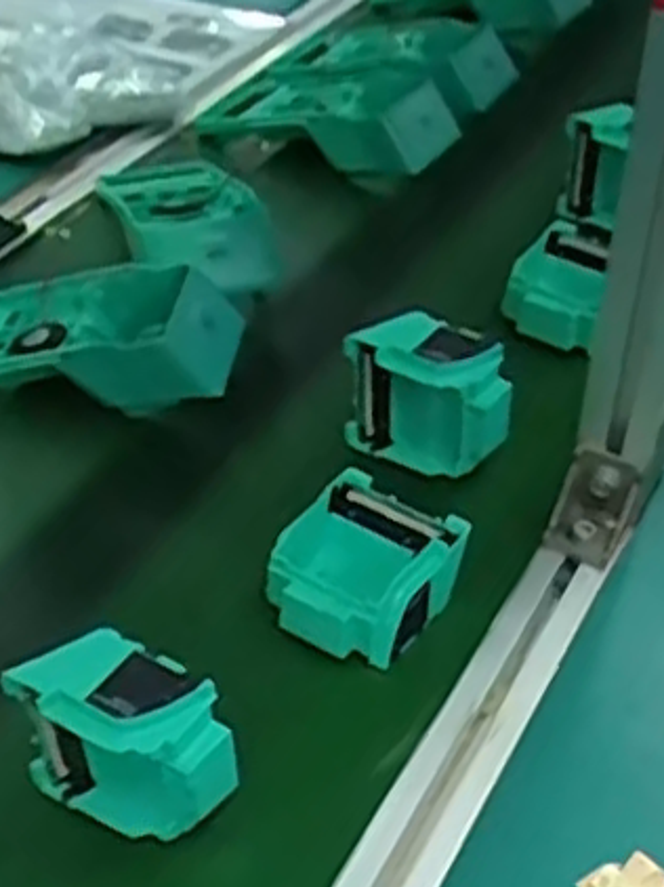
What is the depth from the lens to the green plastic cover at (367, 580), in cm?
56.9
